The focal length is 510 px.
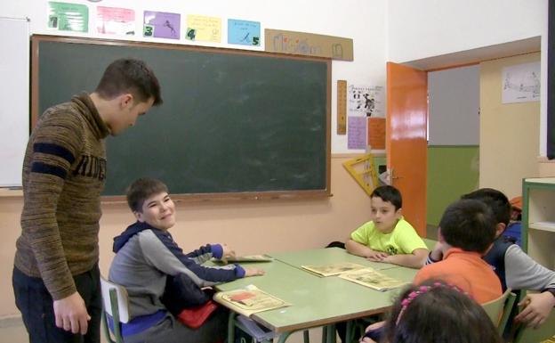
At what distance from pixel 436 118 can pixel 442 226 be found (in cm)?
624

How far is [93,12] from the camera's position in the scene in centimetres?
377

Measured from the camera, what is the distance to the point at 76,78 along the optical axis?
373cm

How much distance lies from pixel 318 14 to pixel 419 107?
1.35 metres

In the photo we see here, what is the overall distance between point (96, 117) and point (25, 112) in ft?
7.44

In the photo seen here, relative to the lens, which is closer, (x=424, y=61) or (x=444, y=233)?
(x=444, y=233)

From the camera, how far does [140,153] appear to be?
3951 millimetres

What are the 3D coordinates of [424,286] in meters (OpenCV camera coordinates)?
(0.28, 0.22, 0.98)

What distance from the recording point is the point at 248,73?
4.34 metres

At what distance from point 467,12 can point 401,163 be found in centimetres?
146

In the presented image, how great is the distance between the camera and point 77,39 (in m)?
3.71

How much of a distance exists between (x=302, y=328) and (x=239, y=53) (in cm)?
298

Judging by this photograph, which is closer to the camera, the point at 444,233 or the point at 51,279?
the point at 51,279

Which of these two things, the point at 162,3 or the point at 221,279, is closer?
the point at 221,279

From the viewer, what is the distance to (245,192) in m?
4.34

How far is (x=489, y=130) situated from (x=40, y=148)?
3915 millimetres

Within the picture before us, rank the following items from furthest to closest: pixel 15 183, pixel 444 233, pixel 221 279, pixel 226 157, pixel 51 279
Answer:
pixel 226 157 > pixel 15 183 > pixel 221 279 > pixel 444 233 > pixel 51 279

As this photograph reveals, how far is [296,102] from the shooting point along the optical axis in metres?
4.58

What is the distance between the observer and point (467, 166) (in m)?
7.06

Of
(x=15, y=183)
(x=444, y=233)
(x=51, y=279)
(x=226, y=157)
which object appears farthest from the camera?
(x=226, y=157)

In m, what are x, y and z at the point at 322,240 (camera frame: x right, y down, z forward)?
(0.43, 0.66, 4.81)

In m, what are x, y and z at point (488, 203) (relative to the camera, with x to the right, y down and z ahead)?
(0.91, 0.14, 2.19)

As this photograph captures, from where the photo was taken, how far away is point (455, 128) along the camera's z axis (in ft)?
24.1
